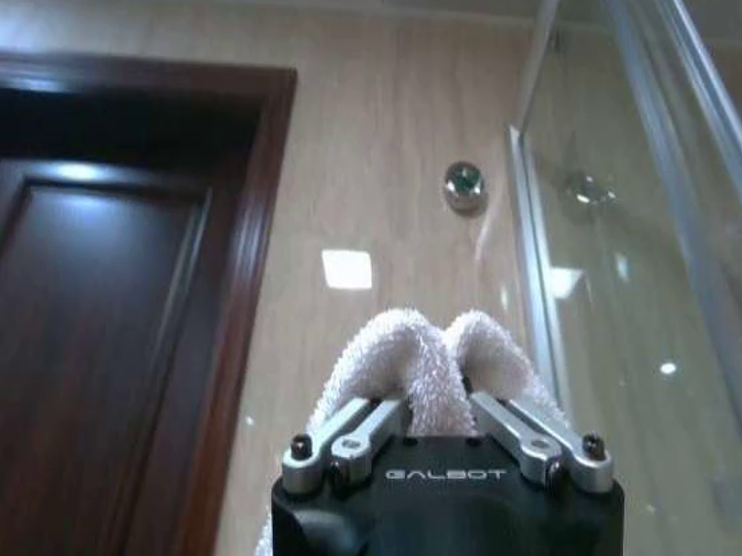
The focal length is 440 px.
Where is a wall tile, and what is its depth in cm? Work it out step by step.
Pixel: (349, 267)
Endpoints: (322, 269), (372, 269)
Span in the image = 372 − 322 = 50 px
True span ≈ 9.6 cm
Depth = focal length × true span ÷ span in the image = 440 × 9.6 ÷ 50 = 84.5 cm
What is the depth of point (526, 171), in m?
0.939
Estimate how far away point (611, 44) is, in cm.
61.4
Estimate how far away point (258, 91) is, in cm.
103.1
